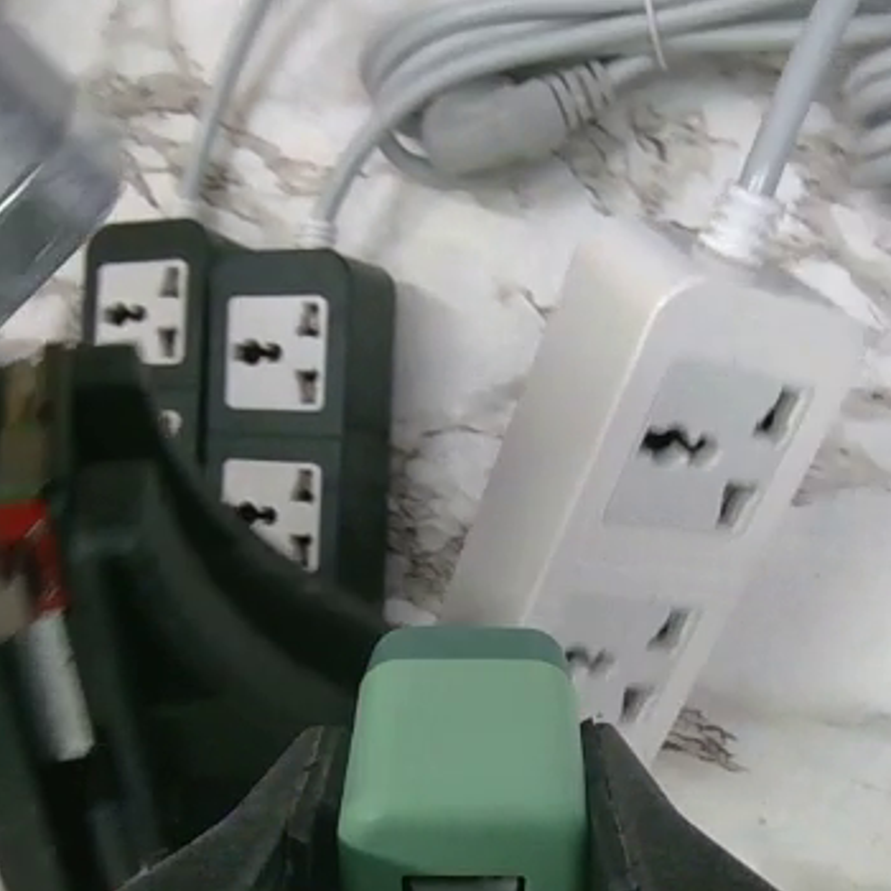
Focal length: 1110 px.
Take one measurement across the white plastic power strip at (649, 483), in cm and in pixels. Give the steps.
Actual size ≈ 5.9 cm
Edges: (517, 411), (766, 546)
Apparent size = √((766 − 517)² + (546 − 411)²) = 283 px
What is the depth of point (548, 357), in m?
0.20
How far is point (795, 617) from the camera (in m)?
0.33
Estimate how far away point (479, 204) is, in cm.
35.8
